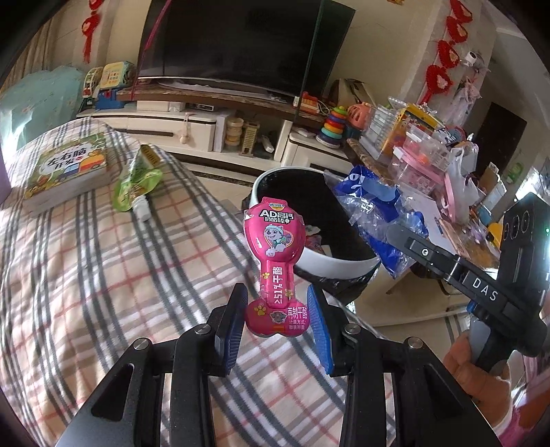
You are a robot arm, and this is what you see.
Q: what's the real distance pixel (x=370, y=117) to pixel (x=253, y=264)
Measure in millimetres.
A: 916
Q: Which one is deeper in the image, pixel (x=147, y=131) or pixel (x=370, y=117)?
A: pixel (x=147, y=131)
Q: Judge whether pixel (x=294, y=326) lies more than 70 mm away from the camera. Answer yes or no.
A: yes
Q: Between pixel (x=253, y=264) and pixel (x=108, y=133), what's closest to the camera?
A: pixel (x=253, y=264)
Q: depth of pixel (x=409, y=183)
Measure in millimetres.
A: 625
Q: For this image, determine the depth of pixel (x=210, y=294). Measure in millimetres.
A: 184
